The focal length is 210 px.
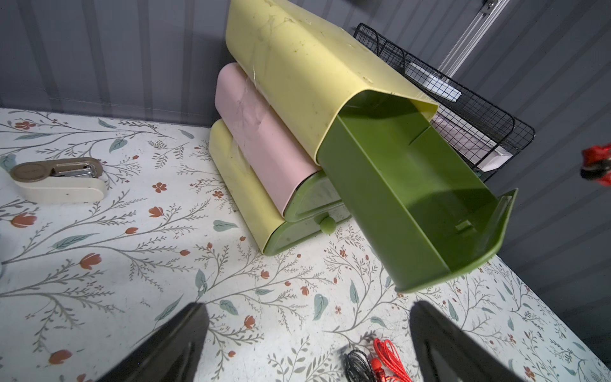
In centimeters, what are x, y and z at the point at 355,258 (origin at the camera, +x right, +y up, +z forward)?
(8.2, -10.4, 34.9)

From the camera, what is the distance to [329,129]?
16.4 cm

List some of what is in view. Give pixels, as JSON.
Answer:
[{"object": "drawer", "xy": [413, 198]}]

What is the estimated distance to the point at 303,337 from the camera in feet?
0.787

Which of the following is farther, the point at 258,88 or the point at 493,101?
the point at 493,101

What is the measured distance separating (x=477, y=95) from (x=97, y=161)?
0.871 metres

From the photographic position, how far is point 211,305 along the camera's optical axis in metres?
0.224

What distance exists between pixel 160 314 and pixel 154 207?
0.124 meters

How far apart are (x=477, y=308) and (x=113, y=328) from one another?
0.526m

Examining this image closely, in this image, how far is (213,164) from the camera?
36.0cm

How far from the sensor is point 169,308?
8.19 inches

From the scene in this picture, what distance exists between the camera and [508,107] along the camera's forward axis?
576 mm

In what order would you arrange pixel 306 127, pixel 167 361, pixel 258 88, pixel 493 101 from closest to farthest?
pixel 167 361 < pixel 306 127 < pixel 258 88 < pixel 493 101

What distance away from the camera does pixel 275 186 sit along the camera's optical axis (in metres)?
0.224

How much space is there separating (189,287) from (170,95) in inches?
12.74

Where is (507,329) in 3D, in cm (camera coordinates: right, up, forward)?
(36.3, -23.4, 38.3)

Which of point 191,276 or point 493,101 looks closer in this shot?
point 191,276

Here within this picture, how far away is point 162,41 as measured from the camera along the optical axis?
33.0 cm
